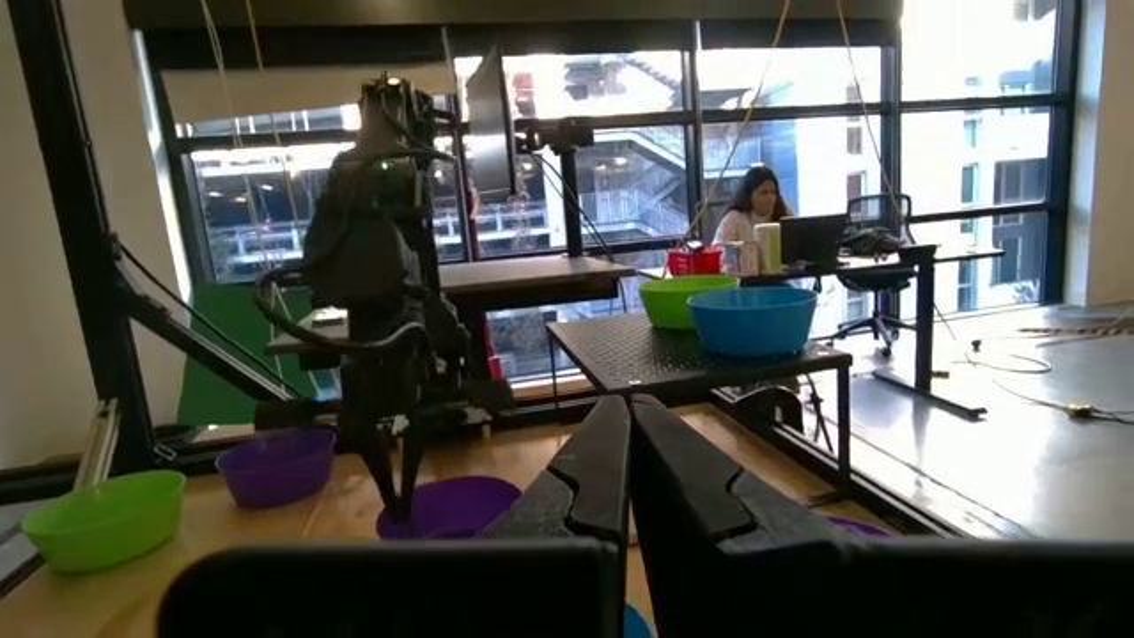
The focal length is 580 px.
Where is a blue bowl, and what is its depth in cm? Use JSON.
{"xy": [750, 319], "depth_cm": 49.3}
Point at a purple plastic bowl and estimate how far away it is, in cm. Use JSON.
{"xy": [286, 481], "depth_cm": 59.6}
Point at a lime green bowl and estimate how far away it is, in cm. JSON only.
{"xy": [124, 529], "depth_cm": 51.0}
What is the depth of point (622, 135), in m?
3.559
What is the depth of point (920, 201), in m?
3.990
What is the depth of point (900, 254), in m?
2.713
